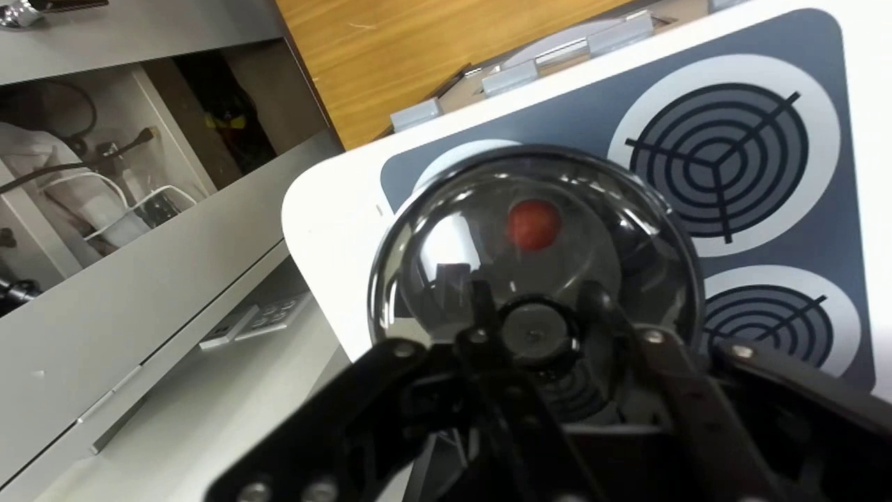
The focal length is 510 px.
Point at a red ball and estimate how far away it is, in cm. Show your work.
Location: (534, 217)
Edge pixels: (507, 225), (560, 225)
Size in pixels = 560 − 507 = 53 px
Physical size ≈ 1.8 cm
Distance from the camera = focal length × physical size / size in pixels = 510 × 1.8 / 53 = 17.3 cm
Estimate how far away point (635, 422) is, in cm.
11.9
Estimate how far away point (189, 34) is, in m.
0.772
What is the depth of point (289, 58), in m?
1.046
